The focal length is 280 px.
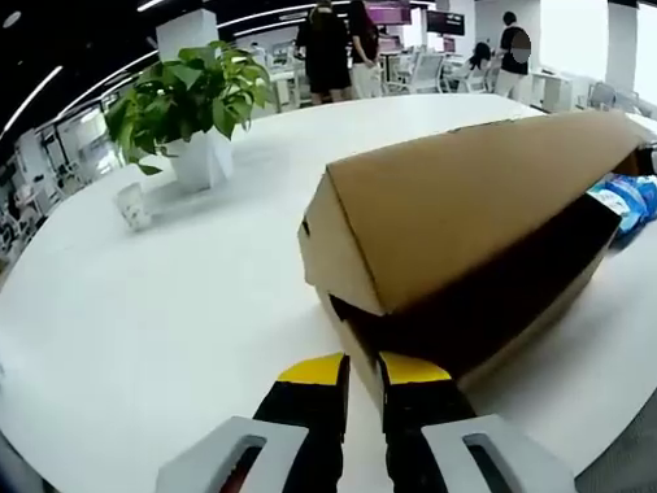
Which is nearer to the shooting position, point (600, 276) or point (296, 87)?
point (600, 276)

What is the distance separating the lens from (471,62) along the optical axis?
2.370 meters

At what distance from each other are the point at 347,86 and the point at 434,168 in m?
2.972

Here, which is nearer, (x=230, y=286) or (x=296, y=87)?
(x=230, y=286)

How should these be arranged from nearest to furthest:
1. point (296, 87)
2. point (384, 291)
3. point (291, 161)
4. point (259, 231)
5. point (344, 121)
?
point (384, 291)
point (259, 231)
point (291, 161)
point (344, 121)
point (296, 87)

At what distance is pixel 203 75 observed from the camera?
0.371 metres

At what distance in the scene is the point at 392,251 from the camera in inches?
3.13

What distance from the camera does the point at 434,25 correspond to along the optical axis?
2.644 m

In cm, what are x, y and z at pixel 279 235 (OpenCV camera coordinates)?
(-6.7, -1.5, 37.3)

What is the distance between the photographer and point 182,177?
514mm

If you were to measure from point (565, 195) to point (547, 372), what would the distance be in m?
0.171

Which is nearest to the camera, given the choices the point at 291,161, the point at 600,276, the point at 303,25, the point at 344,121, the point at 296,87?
the point at 600,276

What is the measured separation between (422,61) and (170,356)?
2.798 m

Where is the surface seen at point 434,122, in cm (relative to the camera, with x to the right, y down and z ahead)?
(28.7, -34.5, 66.6)

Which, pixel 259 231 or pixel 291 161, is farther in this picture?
pixel 291 161

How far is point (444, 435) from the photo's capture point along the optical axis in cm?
5.4

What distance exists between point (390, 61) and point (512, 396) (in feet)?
12.898

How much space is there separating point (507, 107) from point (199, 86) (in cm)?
102.7

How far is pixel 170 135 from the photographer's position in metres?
0.413

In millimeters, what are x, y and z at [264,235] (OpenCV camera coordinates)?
(-91, -15, 380)

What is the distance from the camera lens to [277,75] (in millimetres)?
2714

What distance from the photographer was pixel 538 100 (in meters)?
3.128

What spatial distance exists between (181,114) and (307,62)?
2586mm
